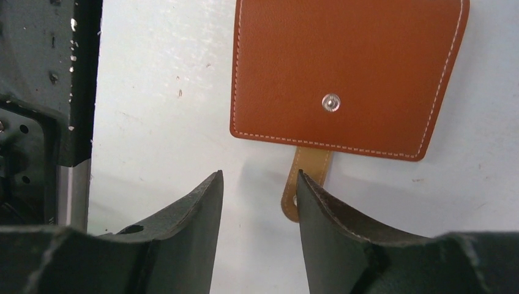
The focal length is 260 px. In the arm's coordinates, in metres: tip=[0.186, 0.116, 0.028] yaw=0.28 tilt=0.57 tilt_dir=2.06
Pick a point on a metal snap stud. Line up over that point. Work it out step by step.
Metal snap stud: pixel (330, 100)
Where the gripper would land: (263, 162)
Error right in the picture ≈ 0.036 m
Error up in the picture ≈ 0.044 m
Picture right, in the arm's axes = (cos(yaw), sin(yaw)) = (cos(0.28), sin(0.28)) = (0.961, 0.276)
Picture up, in the arm's axes = (-sin(yaw), cos(yaw)) = (-0.276, 0.961)
Move = error right × picture right + error up × picture up = 0.036 × (0.961, 0.276) + 0.044 × (-0.276, 0.961) = (0.022, 0.052) m
Target = tip + move = (0.186, 0.116) + (0.022, 0.052) = (0.208, 0.168) m
Length of the move = √(0.022² + 0.052²) = 0.056 m
Lined up before the move (within 0.02 m)? 0.056 ≥ 0.02, so no
